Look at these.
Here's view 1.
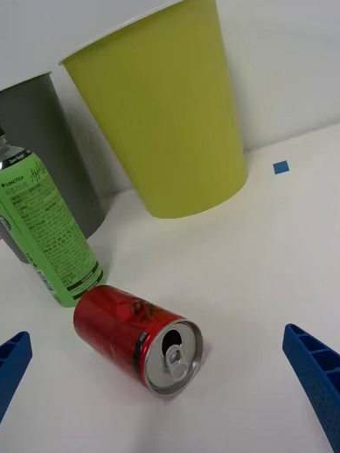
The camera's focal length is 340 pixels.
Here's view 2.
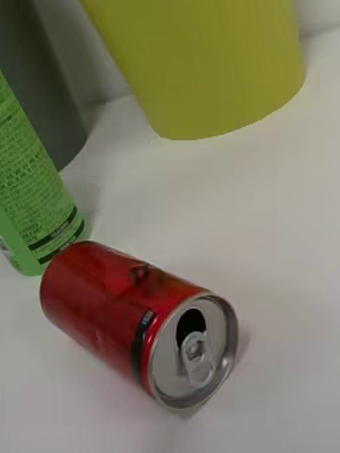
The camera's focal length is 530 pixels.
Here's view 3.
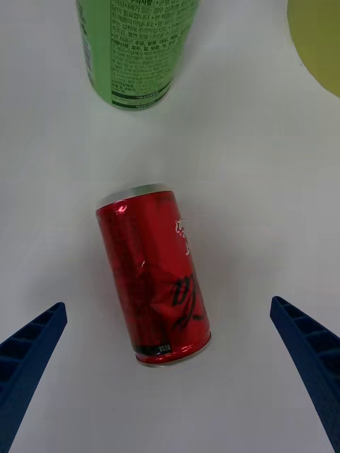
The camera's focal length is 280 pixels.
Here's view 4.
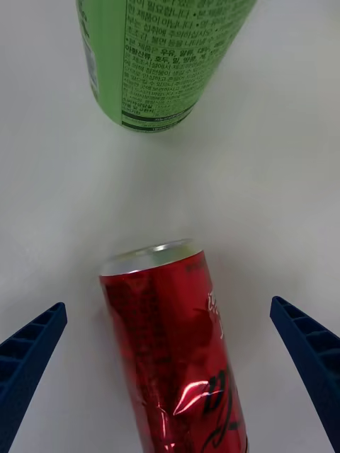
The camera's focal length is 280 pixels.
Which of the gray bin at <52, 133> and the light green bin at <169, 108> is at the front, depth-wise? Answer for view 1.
light green bin

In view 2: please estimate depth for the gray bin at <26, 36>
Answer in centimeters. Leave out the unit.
46.8

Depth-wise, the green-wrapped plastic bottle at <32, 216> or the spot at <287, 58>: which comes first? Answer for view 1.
green-wrapped plastic bottle at <32, 216>

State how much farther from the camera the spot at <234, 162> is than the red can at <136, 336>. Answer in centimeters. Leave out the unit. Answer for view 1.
23.4

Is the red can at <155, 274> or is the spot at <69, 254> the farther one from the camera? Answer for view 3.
spot at <69, 254>

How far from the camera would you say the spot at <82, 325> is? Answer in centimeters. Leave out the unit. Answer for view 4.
15.8

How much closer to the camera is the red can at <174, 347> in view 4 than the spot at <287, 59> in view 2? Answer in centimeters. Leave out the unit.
32.4

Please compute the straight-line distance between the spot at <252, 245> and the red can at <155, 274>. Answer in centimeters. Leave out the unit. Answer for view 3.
10.3

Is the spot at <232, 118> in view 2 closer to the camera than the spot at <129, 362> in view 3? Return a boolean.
false

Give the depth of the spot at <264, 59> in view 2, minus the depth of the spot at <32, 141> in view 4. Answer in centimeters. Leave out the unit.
26.6

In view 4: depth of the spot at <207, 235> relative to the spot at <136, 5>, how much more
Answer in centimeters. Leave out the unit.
9.8

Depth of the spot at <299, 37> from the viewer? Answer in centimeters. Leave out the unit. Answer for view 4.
19.1

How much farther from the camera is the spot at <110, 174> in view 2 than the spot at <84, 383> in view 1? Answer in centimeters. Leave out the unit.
20.4

